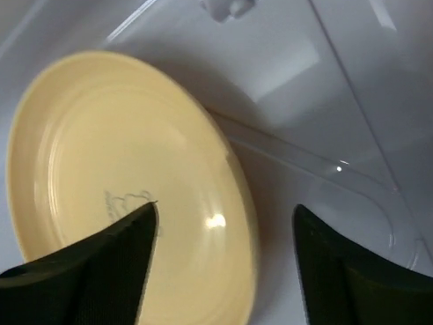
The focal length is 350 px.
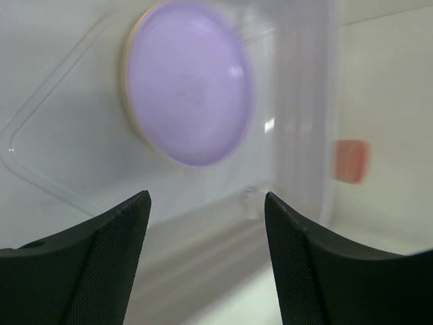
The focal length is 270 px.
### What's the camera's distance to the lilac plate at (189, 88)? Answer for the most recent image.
35.8 cm

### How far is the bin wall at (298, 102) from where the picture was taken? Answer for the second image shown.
45.5 cm

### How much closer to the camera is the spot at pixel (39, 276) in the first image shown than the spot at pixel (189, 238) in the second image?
33.3 cm

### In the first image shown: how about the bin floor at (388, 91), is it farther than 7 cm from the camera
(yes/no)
yes

